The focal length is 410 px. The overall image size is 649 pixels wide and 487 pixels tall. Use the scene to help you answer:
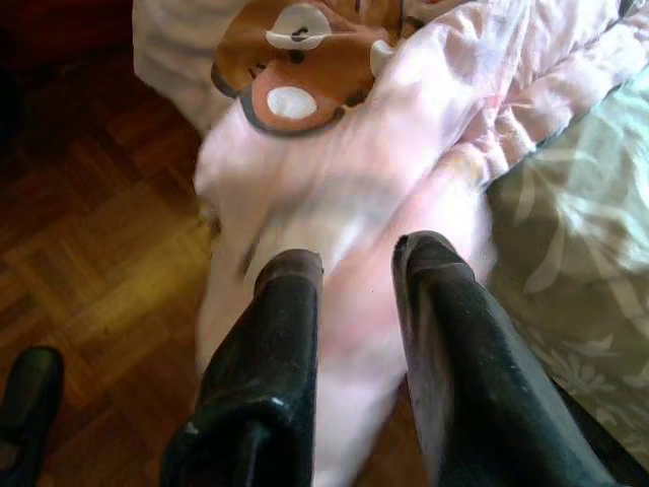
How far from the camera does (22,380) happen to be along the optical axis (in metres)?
0.603

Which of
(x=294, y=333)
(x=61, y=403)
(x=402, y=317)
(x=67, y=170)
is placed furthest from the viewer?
(x=67, y=170)

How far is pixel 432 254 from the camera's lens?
0.087m

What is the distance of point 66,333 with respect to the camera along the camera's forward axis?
0.677m

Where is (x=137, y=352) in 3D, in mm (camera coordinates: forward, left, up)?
(686, 309, -189)

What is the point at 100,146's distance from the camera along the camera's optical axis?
2.710ft

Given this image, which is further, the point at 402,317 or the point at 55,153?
the point at 55,153

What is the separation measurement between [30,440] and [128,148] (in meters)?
0.534

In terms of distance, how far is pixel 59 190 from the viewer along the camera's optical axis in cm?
79.9

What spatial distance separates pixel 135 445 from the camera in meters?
0.650

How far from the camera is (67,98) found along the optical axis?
2.734 feet

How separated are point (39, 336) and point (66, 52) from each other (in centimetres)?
57.9

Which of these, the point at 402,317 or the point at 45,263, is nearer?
the point at 402,317

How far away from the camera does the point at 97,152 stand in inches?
32.42

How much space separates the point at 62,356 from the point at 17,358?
0.058 meters

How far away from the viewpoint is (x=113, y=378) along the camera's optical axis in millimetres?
669

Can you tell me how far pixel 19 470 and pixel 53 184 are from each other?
0.505m

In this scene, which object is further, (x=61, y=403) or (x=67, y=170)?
(x=67, y=170)

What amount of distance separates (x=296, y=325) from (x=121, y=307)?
73.4 cm

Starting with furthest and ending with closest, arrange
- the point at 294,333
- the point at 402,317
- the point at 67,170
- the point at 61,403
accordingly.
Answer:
the point at 67,170
the point at 61,403
the point at 402,317
the point at 294,333

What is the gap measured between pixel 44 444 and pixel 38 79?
0.693m

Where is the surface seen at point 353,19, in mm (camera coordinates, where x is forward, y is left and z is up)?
(356, -29, 194)

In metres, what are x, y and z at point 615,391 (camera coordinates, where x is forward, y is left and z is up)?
(0.344, -0.251, -0.128)
